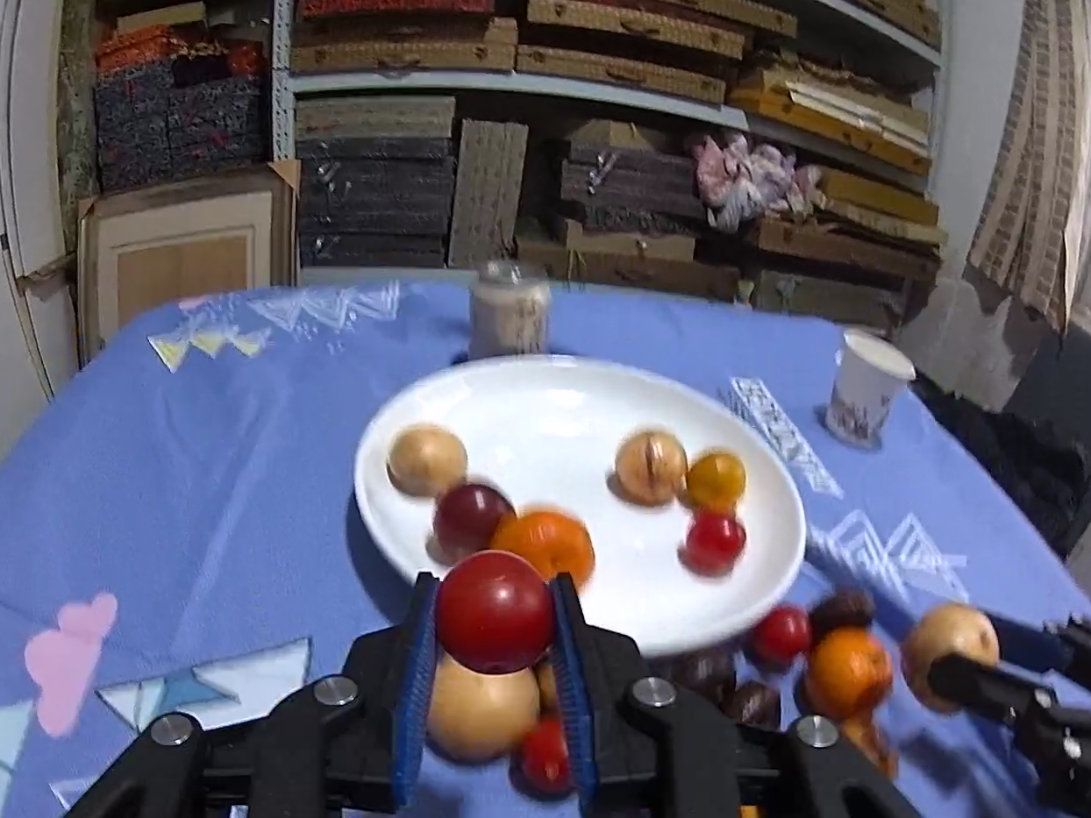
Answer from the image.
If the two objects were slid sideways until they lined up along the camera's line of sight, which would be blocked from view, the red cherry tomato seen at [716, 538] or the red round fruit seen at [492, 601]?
the red cherry tomato
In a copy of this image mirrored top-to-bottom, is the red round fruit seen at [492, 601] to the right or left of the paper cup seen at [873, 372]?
left
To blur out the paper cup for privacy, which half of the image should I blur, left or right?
right
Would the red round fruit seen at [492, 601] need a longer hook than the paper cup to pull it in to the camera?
no
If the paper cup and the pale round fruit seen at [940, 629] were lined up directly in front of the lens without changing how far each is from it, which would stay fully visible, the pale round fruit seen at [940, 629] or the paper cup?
the pale round fruit
